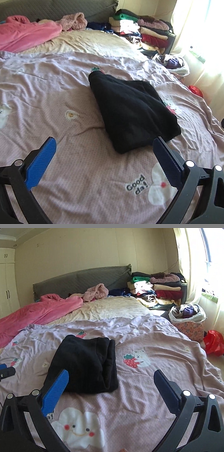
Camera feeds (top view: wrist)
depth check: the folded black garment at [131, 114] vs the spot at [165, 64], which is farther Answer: The spot at [165, 64]
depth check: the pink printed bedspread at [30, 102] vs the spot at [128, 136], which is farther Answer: The pink printed bedspread at [30, 102]
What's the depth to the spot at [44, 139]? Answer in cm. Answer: 21.4 cm
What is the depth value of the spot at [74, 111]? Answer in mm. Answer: 292 mm
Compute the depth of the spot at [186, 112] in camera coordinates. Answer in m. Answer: 0.411 m
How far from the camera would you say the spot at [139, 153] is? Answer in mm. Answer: 247 mm
